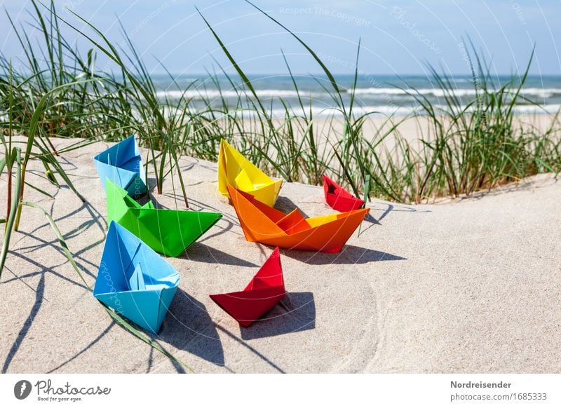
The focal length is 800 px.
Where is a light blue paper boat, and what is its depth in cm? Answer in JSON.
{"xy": [135, 280], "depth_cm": 104.7}
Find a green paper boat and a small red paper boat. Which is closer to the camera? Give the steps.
Green paper boat: at (158, 222), depth ≈ 112.2 cm
Small red paper boat: at (256, 293), depth ≈ 101.9 cm
Comparison: 101.9 < 112.2
Closer to the camera: small red paper boat
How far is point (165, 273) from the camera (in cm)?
105.3
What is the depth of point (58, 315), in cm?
104.5
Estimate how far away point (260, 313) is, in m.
1.045
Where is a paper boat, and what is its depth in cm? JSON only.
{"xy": [294, 225], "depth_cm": 119.5}
